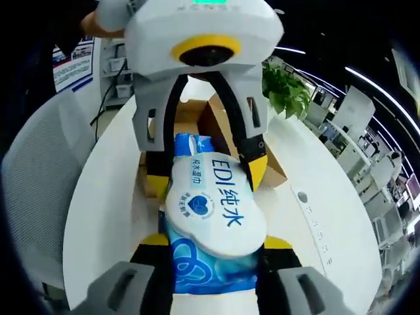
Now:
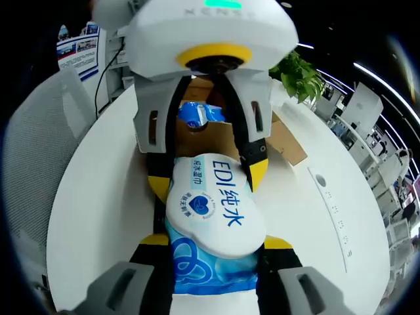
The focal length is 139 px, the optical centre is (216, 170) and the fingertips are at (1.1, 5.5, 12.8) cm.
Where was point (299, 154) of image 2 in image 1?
[280, 177]
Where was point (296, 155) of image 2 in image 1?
[278, 178]
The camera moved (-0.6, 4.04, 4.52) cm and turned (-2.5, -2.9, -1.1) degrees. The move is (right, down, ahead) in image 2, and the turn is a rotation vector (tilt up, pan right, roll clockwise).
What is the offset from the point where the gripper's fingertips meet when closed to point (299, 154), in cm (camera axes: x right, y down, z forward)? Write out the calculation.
Match in image 1: (280, 177)
Lens distortion: too large to triangulate
Estimated depth ≈ 23.2 cm
Right of the camera ≈ 16.1 cm
Down from the camera ≈ -3.0 cm
Offset = (right, down, depth) - fingertips = (16.1, -3.0, 23.2) - (1.1, 5.5, 12.8) = (15.0, -8.5, 10.4) cm
Between the fingers? no
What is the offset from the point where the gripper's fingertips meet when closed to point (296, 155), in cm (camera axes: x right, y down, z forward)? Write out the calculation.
Match in image 1: (278, 178)
Lens distortion: too large to triangulate
Estimated depth ≈ 23.4 cm
Right of the camera ≈ 15.6 cm
Down from the camera ≈ -2.9 cm
Offset = (right, down, depth) - fingertips = (15.6, -2.9, 23.4) - (1.1, 5.5, 12.8) = (14.5, -8.4, 10.6) cm
Between the fingers? no
